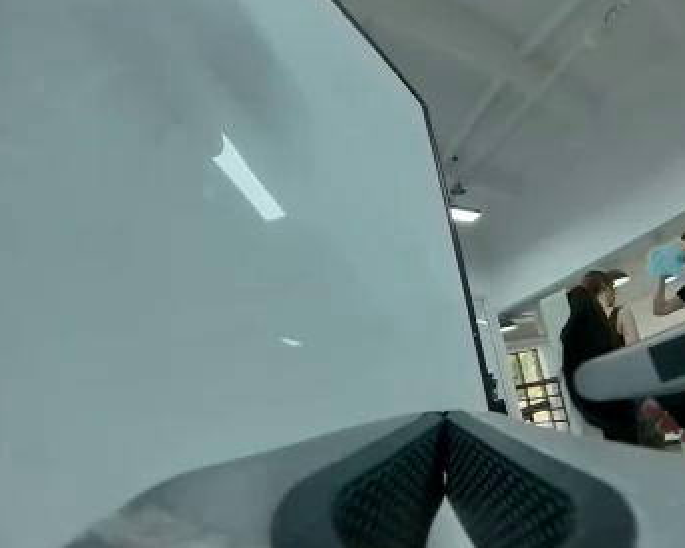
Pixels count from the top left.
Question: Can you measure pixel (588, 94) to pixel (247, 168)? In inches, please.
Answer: 152.0

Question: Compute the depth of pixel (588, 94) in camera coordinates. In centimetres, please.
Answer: 221.1

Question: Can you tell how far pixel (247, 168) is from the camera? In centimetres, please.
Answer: 18.5

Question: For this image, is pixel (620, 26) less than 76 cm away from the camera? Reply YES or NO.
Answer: NO

